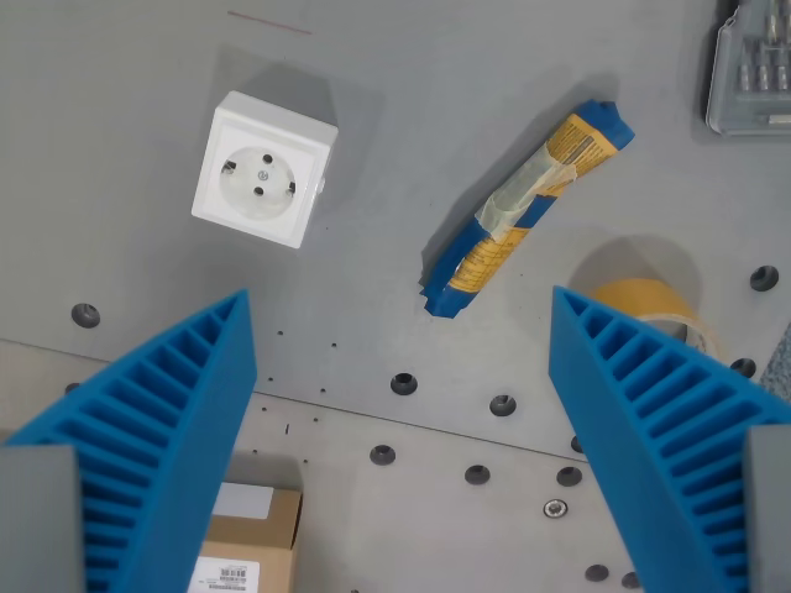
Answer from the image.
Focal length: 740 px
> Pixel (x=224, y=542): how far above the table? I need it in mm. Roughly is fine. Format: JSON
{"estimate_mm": 62}
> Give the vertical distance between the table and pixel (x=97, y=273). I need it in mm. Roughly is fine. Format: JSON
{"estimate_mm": 0}
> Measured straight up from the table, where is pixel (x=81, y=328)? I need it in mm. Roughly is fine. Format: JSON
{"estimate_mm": 0}
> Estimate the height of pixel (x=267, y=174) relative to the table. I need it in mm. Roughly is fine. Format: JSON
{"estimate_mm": 32}
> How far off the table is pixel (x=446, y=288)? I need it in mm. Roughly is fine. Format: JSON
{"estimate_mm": 36}
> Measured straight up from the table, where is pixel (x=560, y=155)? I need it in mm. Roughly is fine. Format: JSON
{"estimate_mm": 33}
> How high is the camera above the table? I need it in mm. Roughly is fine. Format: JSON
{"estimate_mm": 435}
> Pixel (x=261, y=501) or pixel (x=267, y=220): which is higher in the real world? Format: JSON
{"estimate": "pixel (x=267, y=220)"}
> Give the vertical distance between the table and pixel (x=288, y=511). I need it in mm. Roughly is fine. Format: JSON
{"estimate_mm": 28}
